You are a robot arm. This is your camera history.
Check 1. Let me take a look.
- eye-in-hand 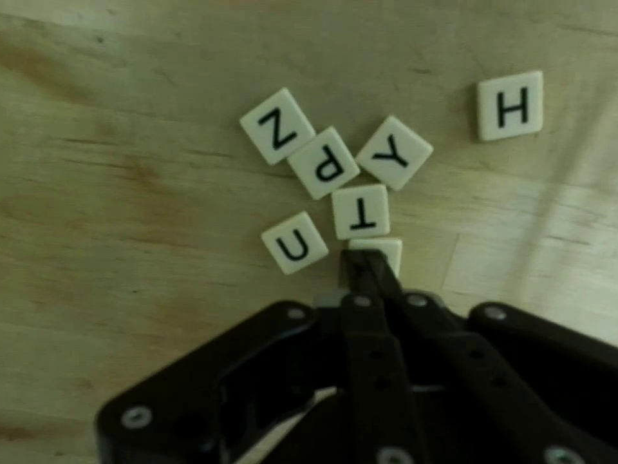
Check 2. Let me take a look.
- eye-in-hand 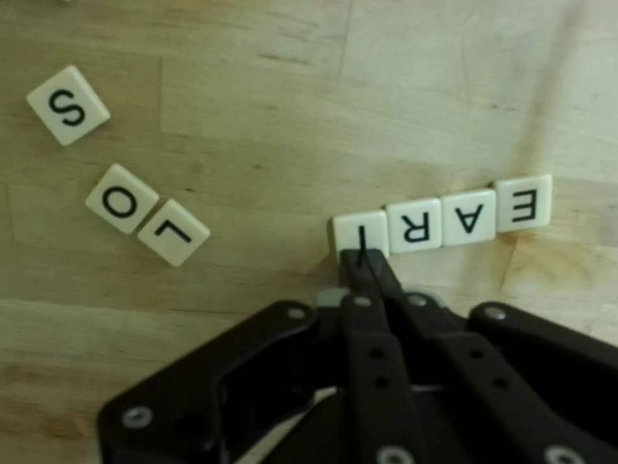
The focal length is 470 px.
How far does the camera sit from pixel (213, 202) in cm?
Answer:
Approximately 16.3 centimeters.
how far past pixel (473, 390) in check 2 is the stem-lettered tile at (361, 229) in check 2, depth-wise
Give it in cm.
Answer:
It's 8.1 centimeters deeper.
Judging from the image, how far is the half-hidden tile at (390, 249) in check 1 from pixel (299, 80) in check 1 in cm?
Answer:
I get 6.6 centimeters.
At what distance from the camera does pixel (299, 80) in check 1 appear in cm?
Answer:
It's 15.2 centimeters away.
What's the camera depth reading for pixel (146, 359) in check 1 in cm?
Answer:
Roughly 19.2 centimeters from the viewpoint.
